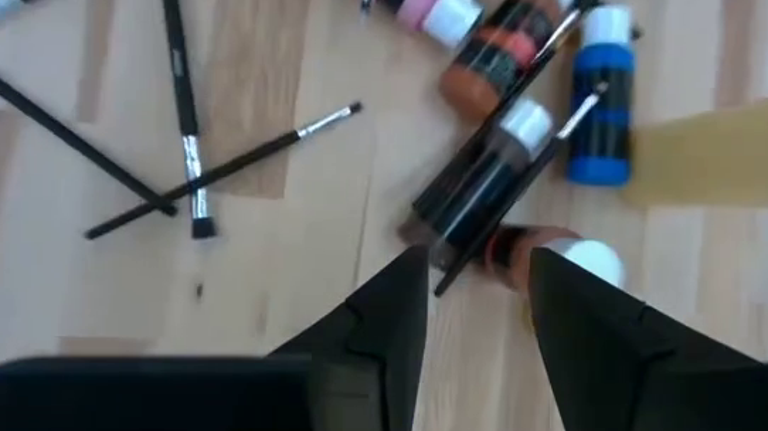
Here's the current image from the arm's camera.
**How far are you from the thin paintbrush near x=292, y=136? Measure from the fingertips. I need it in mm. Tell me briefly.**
Measured at the fingertips, my distance to the thin paintbrush near x=292, y=136 is 158 mm.

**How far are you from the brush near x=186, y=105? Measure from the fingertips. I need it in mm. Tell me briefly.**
Measured at the fingertips, my distance to the brush near x=186, y=105 is 186 mm.

